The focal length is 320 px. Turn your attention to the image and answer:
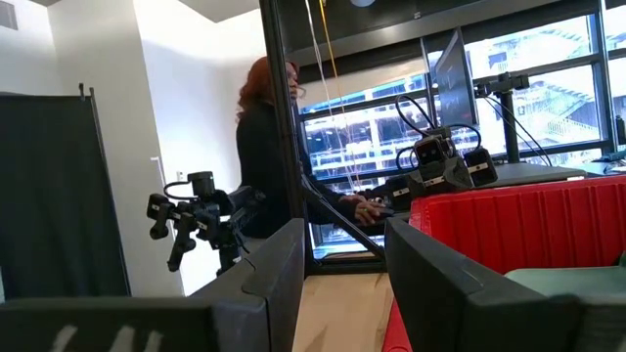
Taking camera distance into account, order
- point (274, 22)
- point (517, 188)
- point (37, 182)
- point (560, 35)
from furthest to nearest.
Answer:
point (560, 35)
point (37, 182)
point (274, 22)
point (517, 188)

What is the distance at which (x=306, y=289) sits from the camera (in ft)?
2.460

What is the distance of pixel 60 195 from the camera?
76.38 inches

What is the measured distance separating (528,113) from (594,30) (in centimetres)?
88.8

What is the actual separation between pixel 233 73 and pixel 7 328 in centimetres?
307.4

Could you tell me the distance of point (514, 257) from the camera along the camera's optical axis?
1.681ft

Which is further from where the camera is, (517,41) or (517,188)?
(517,41)

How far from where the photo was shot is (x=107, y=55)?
2.201m

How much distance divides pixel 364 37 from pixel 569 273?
2893 millimetres

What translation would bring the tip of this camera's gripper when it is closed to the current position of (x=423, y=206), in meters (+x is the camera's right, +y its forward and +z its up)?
(0.147, 0.366, -0.025)

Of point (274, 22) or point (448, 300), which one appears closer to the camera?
point (448, 300)

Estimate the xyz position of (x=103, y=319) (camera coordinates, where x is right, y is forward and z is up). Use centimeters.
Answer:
(-2.3, 3.4, -1.6)

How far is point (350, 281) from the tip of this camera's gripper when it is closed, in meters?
0.700

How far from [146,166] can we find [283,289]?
247.8 cm

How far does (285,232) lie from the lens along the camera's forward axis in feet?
0.295

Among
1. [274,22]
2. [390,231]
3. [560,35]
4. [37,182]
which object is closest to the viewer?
[390,231]

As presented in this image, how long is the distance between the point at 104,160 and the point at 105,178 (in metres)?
0.124

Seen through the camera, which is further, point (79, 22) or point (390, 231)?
point (79, 22)

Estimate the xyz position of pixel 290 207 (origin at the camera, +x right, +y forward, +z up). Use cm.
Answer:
(-7.3, 86.4, -8.2)

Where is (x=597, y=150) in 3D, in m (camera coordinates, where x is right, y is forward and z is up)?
(2.617, 2.947, 0.256)

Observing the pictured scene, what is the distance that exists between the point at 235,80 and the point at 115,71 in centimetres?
95.1

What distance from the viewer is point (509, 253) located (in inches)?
20.23

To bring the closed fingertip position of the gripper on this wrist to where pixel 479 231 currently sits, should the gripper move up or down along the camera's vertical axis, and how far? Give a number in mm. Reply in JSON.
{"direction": "down", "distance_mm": 71}

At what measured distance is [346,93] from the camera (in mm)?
3082

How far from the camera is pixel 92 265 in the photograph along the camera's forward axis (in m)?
2.040

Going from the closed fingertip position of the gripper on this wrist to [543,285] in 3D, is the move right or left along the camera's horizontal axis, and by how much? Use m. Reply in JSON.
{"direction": "right", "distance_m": 0.281}

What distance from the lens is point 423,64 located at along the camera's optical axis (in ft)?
9.695
